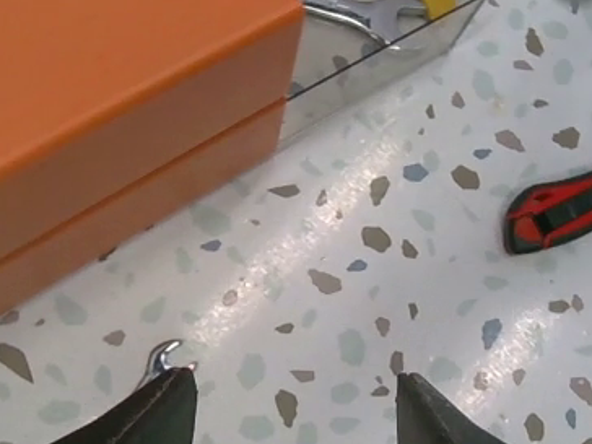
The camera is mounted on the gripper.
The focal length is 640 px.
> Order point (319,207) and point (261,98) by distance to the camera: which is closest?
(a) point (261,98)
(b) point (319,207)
a
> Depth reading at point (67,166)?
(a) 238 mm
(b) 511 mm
a
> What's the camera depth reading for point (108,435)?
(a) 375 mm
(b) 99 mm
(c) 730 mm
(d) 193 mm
b
